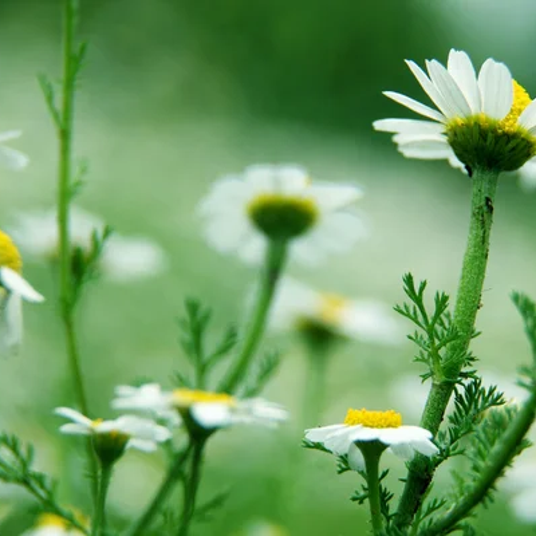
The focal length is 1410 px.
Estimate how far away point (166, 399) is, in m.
0.168
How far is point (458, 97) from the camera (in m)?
0.173
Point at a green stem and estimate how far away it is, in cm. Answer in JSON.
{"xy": [462, 337], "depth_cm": 16.7}
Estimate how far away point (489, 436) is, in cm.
16.7
